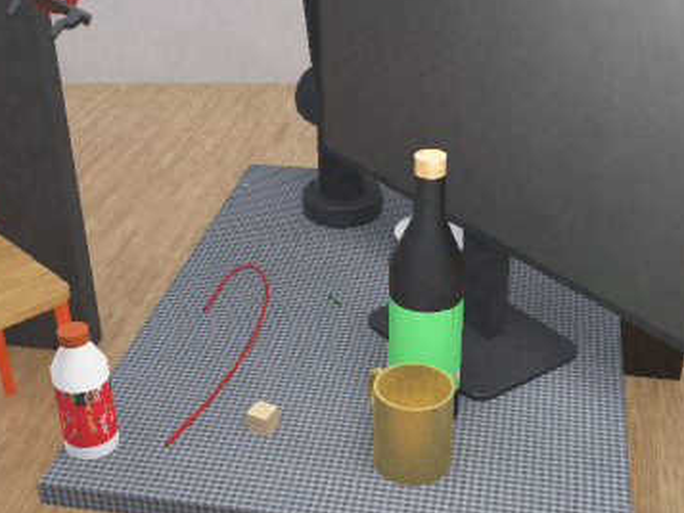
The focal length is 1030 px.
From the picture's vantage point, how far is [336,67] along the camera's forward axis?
1.306 metres

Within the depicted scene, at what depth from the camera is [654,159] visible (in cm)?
92.6

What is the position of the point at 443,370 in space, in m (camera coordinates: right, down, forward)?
(0.104, 0.117, 1.054)

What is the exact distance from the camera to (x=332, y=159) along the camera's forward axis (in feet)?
4.847

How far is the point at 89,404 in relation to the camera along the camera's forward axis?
40.42 inches

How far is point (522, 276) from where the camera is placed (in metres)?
1.374

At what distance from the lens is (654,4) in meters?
0.879

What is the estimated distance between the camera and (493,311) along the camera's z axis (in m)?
1.207

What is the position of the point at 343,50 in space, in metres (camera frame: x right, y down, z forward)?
(0.003, -0.253, 1.280)

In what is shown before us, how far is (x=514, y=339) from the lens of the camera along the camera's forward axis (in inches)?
48.15

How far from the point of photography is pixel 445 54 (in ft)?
3.684

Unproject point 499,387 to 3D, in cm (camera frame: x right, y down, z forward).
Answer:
(17.4, 14.6, 114.0)
